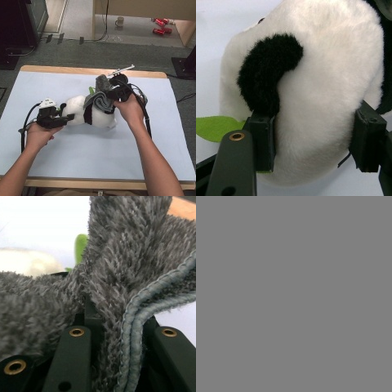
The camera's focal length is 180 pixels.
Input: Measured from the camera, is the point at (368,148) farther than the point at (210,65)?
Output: no
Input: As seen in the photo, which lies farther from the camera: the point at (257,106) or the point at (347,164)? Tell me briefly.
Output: It's the point at (347,164).
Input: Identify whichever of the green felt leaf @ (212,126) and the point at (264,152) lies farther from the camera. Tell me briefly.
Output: The green felt leaf @ (212,126), I'd say.
